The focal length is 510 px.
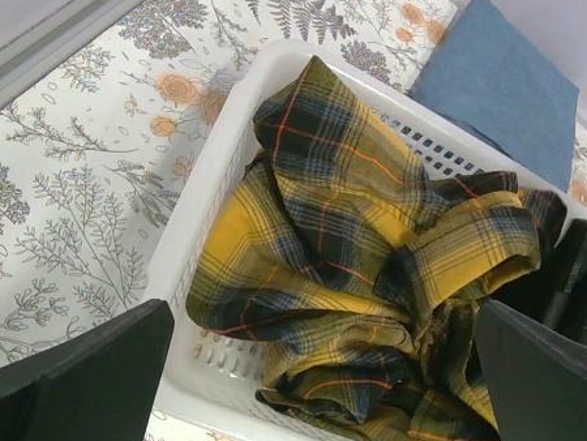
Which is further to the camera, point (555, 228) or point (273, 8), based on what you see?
point (273, 8)

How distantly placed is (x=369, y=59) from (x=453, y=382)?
1.158 feet

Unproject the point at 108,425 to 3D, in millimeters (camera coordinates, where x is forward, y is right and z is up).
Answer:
(109, -39, -44)

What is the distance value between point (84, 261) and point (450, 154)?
11.41 inches

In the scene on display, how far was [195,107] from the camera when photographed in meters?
0.438

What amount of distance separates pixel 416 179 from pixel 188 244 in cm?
14.3

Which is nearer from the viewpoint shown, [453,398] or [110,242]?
[453,398]

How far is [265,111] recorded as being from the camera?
0.335 m

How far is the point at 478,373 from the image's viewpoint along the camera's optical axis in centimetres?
31.2

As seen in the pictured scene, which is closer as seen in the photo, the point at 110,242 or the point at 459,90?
the point at 110,242

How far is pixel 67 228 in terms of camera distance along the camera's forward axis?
364 millimetres

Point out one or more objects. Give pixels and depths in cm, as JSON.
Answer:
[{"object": "folded blue cloth", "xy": [501, 78], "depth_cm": 57.1}, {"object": "white perforated container", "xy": [195, 209], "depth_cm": 29.7}, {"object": "yellow-and-black plaid shirt", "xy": [358, 268], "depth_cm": 32.4}]

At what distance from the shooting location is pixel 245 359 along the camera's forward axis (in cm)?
35.9

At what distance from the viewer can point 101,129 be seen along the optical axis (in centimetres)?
40.0

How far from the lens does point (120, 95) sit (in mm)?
416

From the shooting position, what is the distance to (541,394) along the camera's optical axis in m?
0.099

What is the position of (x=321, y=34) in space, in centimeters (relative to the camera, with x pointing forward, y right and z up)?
(52.4, 2.9, 18.8)

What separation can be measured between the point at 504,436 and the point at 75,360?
0.102 metres
